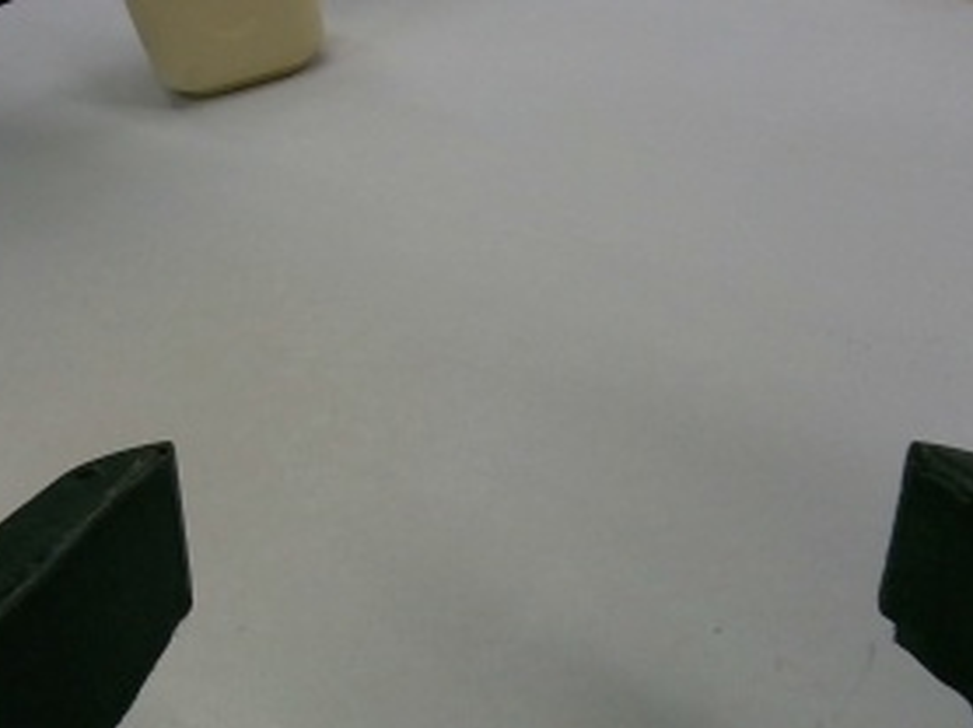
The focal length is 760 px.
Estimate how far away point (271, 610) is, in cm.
16.2
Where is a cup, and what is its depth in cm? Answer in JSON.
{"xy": [229, 40], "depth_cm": 33.7}
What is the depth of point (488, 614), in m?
0.15
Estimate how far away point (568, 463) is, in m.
0.18
